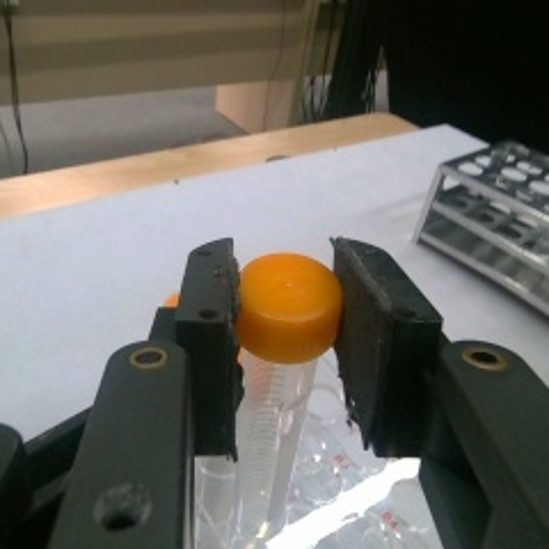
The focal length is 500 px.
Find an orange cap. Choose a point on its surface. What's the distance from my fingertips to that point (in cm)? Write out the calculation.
Where the fingertips would meet: pixel (277, 283), depth ≈ 11.2 cm
Orange cap: pixel (289, 284), depth ≈ 9.8 cm
Ahead = object depth - fingertip depth = 9.8 - 11.2 = -1.4 cm
Right of the fingertips ≈ 0.1 cm
Down from the fingertips ≈ 0.0 cm
Distance = sqrt(ahead^2 + right^2 + down^2) = sqrt((-1.4)^2 + 0.1^2 + 0.0^2) = 1.4 cm
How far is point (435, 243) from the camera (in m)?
0.407
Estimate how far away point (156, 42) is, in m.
1.524
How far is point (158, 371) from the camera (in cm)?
6.9
